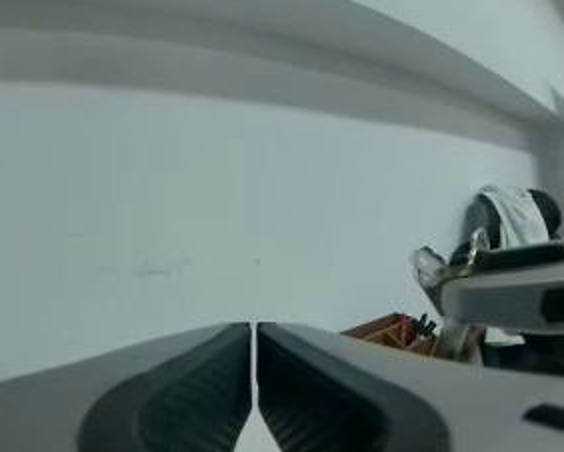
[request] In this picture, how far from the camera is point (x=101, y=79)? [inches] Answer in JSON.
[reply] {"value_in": 15.3}
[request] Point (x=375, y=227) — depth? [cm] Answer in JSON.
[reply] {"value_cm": 68.9}
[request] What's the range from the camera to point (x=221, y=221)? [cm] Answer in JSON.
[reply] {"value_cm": 50.4}
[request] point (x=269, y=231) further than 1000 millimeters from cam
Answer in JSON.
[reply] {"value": false}
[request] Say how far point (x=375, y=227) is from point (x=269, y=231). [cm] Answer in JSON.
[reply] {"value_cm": 27.3}
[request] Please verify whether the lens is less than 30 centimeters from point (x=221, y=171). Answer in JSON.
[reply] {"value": false}
